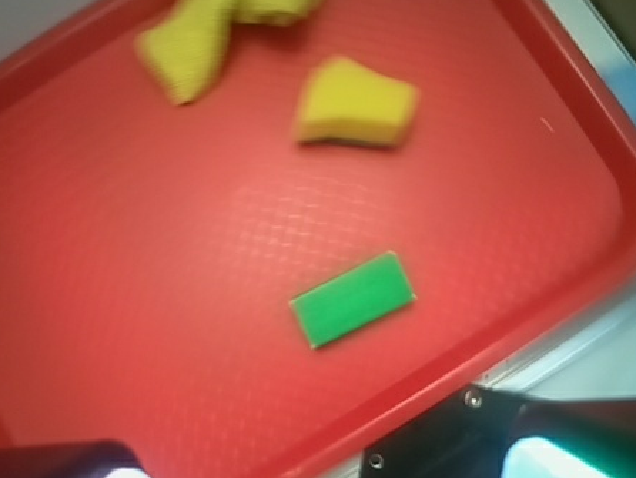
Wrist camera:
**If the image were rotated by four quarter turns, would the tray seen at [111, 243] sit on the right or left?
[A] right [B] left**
B

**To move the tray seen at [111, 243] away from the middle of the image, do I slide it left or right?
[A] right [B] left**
B

